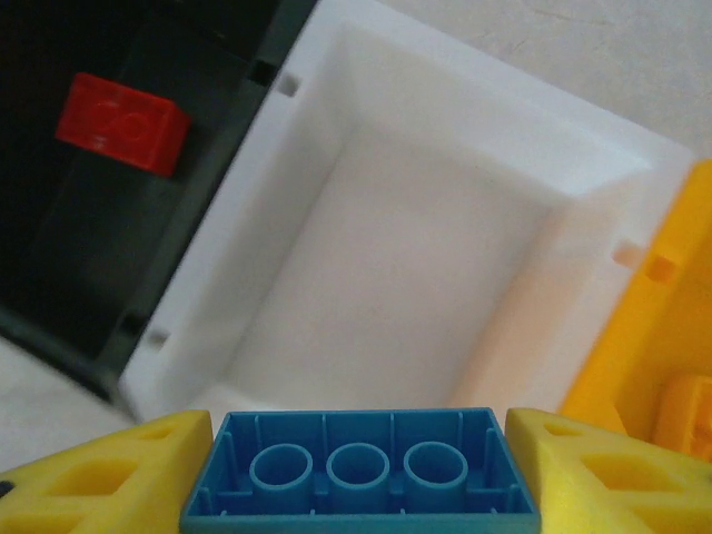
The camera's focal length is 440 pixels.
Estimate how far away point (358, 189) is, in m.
0.21
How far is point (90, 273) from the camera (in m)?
0.22
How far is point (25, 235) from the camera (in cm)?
21.7
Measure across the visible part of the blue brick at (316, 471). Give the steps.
Actual span ~ 6.0 cm
Edges: (204, 471), (518, 471)
Apparent span = 518 - 204 = 314 px
